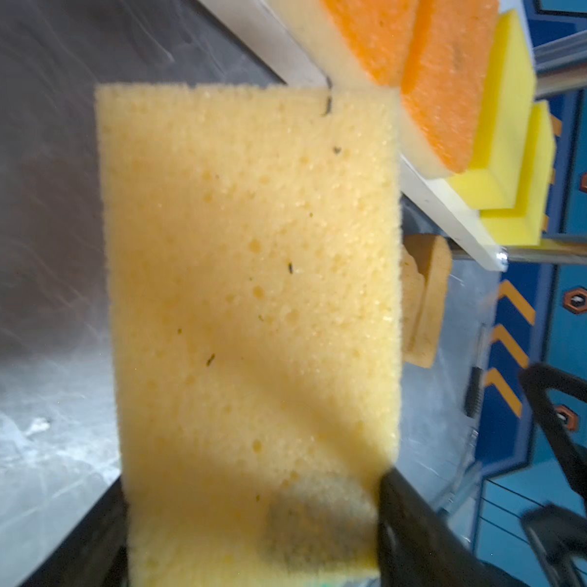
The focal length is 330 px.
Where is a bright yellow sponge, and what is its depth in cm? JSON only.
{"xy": [514, 227], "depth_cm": 25.9}
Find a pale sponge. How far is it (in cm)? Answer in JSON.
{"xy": [250, 184], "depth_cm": 7.3}
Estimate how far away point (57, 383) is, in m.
0.13
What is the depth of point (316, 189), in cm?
7.5
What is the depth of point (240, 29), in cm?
10.7
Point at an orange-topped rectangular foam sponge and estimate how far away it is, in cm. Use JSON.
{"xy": [453, 39], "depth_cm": 14.2}
